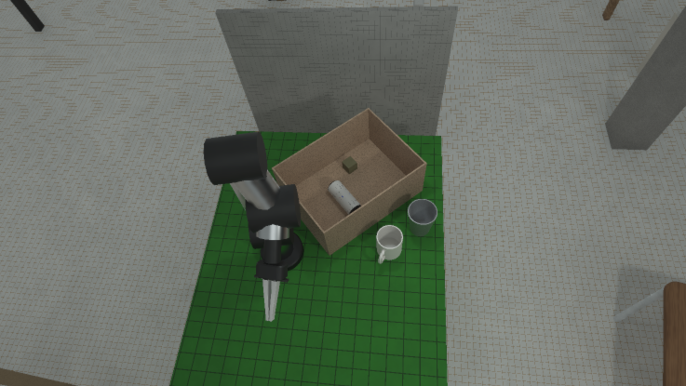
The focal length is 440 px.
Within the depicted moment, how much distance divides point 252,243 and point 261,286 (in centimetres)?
21.2

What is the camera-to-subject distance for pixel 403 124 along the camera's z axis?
1.96m

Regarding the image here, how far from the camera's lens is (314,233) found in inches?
57.88

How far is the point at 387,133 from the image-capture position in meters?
1.52

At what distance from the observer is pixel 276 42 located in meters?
1.62

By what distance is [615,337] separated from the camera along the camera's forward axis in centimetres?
205.4

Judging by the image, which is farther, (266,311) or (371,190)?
(371,190)

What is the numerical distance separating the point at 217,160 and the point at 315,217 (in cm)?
63.8

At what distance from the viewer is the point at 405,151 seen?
148.2 centimetres

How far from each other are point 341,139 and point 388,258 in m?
0.45

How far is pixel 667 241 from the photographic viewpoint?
226.8 cm

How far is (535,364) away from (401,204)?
1104 mm

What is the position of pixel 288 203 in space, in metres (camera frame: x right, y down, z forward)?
(-0.129, 0.024, 1.038)

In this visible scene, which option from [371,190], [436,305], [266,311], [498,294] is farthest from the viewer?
[498,294]

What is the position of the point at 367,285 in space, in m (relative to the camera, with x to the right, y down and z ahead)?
(0.076, 0.290, 1.399)

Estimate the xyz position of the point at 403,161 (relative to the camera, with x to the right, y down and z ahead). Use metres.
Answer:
(0.209, -0.109, 1.541)

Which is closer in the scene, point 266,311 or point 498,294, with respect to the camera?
point 266,311

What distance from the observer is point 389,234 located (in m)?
1.46

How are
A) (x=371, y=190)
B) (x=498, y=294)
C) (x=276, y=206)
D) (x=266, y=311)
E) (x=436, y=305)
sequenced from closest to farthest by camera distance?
(x=276, y=206) < (x=266, y=311) < (x=436, y=305) < (x=371, y=190) < (x=498, y=294)

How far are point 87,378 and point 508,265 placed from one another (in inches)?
84.38

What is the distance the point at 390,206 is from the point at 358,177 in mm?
187

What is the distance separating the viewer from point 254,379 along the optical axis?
1.28m
